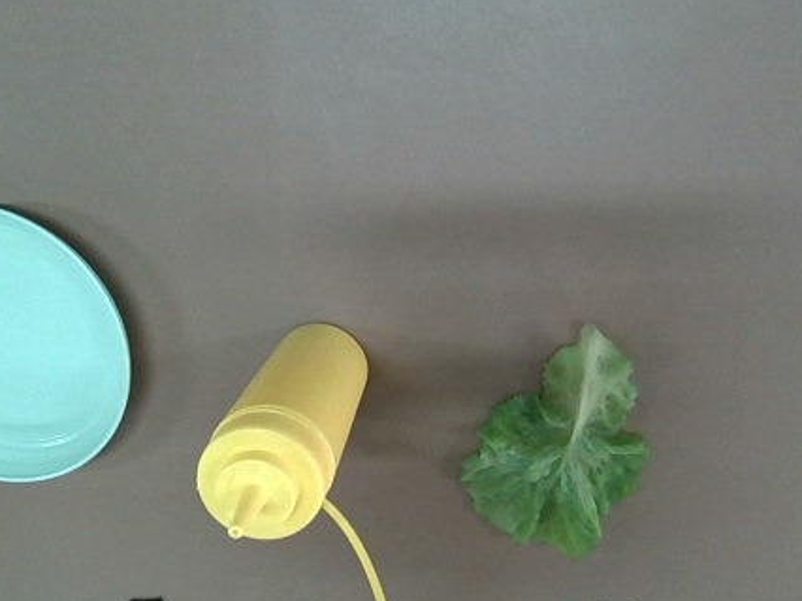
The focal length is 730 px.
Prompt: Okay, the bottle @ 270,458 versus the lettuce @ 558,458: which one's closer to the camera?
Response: Checking the bottle @ 270,458 against the lettuce @ 558,458, the one with less depth is the bottle.

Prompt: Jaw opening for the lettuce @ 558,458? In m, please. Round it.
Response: The lettuce @ 558,458 is approximately 0.11 m in width.

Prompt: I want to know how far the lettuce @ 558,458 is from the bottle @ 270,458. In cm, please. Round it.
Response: In the real scene, the lettuce @ 558,458 and the bottle @ 270,458 are separated by 23 cm, point to point.

